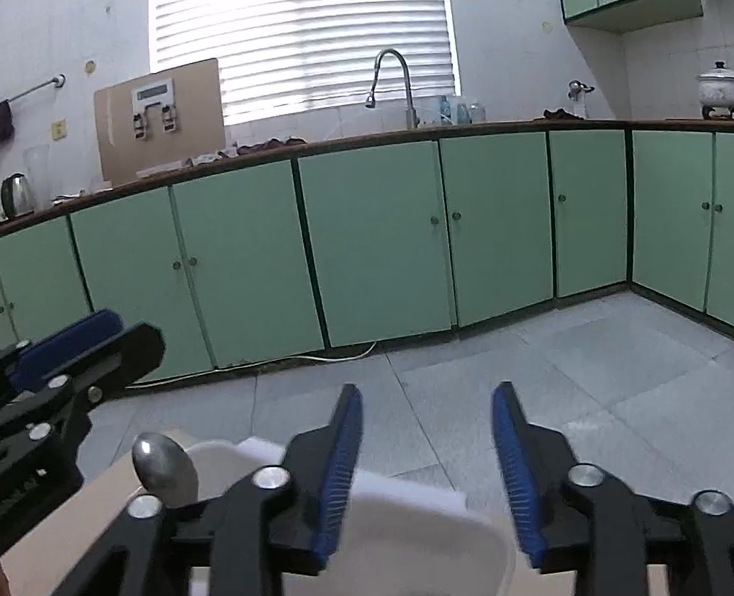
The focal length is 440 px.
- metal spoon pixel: <166, 466>
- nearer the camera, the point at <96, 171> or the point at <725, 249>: point at <725, 249>
